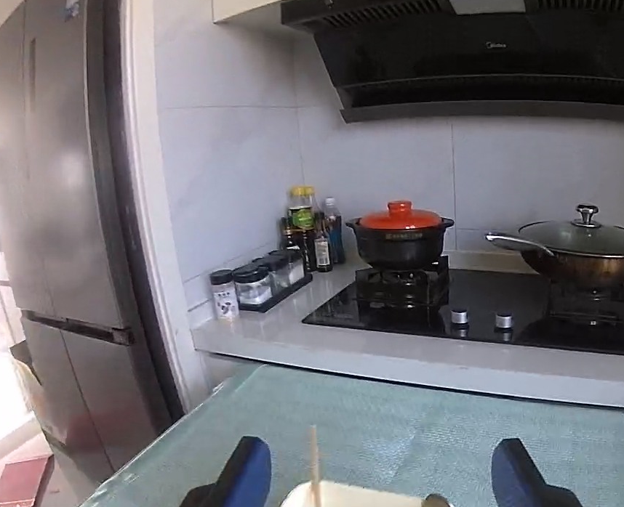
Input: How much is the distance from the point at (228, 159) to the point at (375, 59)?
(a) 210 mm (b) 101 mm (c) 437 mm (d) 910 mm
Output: (c)
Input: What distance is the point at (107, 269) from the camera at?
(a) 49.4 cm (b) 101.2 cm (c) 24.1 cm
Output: (b)
